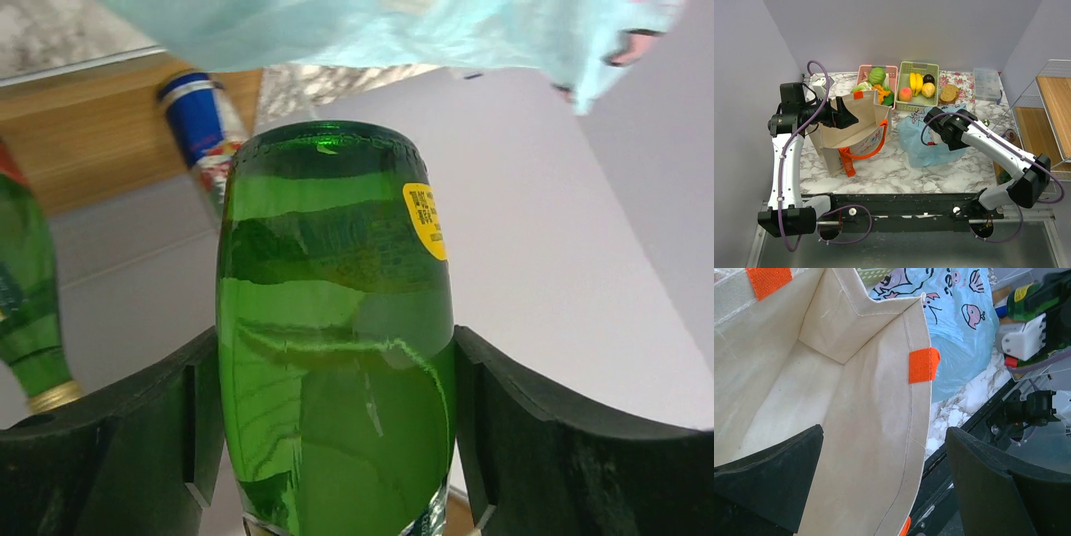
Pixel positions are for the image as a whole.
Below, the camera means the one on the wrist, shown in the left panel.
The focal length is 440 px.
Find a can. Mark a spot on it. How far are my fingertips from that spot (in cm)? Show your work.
Where the fingertips would meet: at (342, 328), depth ≈ 14.9 cm
Can: at (207, 117), depth ≈ 31.7 cm
Forward = object depth - fingertip depth = 31.7 - 14.9 = 16.8 cm
Right of the fingertips ≈ -10.5 cm
Down from the fingertips ≈ -13.0 cm
Straight-line distance = √(forward² + right² + down²) = √(16.8² + (-10.5)² + (-13.0)²) = 23.7 cm
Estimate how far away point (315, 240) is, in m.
0.103
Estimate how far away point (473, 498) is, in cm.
10.4
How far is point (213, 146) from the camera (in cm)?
31.2
